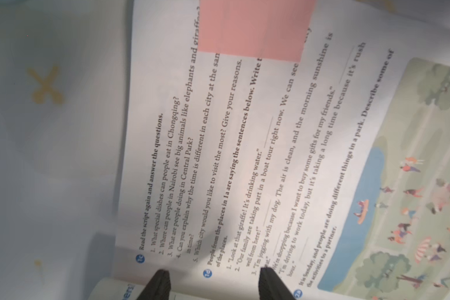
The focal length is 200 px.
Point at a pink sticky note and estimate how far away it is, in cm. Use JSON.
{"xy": [256, 8], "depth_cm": 9.9}
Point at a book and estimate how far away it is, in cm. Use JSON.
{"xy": [322, 168], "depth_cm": 11.5}
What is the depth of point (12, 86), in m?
0.110
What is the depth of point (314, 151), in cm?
11.3
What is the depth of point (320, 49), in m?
0.102
